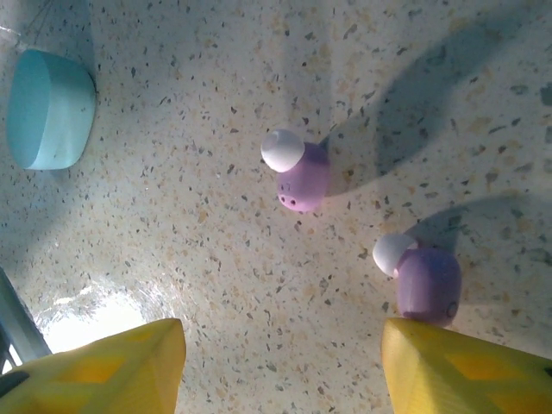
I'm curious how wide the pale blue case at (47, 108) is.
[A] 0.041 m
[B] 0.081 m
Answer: A
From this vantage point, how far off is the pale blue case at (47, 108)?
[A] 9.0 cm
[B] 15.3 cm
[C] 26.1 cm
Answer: B
